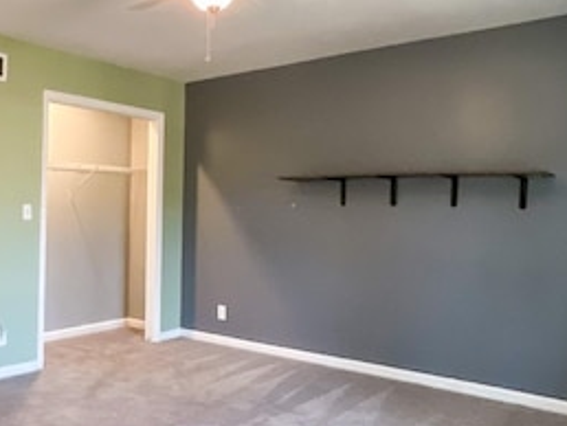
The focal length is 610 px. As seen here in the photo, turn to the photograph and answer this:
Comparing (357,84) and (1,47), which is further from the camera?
(357,84)

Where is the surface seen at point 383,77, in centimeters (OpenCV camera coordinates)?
(73, -106, 497)

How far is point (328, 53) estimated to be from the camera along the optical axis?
511 centimetres

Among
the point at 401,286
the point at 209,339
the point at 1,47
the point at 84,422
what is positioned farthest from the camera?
the point at 209,339

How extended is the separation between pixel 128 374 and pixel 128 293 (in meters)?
1.98

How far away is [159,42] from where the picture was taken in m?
4.47

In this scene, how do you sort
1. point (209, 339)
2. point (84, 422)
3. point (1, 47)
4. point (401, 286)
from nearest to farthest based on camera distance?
point (84, 422), point (1, 47), point (401, 286), point (209, 339)

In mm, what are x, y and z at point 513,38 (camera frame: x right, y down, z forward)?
(1510, -1201, 4522)

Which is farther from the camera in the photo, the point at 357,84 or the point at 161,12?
the point at 357,84

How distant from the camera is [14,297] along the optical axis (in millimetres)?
4301

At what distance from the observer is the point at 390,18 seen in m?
4.19

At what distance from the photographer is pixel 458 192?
4.70m

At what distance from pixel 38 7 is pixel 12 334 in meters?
2.39

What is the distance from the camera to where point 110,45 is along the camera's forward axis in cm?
448

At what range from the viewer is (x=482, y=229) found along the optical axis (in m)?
4.62

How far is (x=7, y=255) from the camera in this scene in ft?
13.9

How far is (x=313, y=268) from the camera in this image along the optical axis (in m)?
5.28

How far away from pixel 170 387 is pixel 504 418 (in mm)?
2167

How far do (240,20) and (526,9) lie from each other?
1794 mm

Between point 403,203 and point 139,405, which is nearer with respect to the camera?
point 139,405

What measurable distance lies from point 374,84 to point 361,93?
0.40 feet

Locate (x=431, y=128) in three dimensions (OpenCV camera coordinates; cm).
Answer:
(104, -63, 480)

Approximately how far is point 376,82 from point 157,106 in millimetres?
2034
